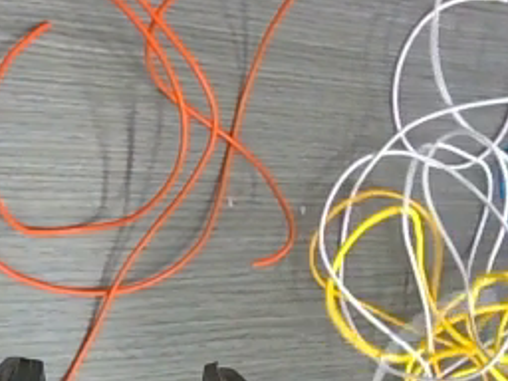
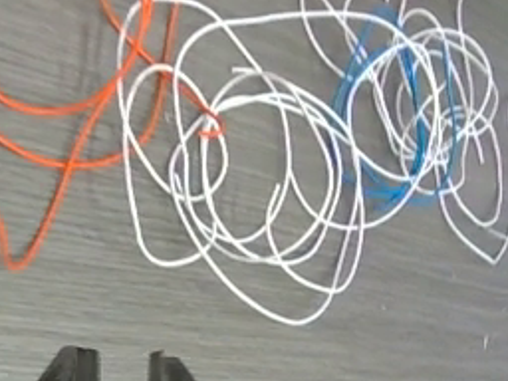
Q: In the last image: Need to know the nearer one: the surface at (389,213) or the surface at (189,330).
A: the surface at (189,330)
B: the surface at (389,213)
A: A
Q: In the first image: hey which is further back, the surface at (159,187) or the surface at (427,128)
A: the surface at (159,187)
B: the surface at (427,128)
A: B
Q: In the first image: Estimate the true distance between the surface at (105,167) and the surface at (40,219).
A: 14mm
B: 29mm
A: B
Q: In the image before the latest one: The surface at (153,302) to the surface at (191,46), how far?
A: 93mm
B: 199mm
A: A
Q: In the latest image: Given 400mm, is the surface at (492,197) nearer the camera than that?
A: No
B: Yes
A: A
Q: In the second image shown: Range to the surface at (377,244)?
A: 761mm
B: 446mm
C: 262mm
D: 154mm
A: B
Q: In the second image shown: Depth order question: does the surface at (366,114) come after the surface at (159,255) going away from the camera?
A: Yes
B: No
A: A
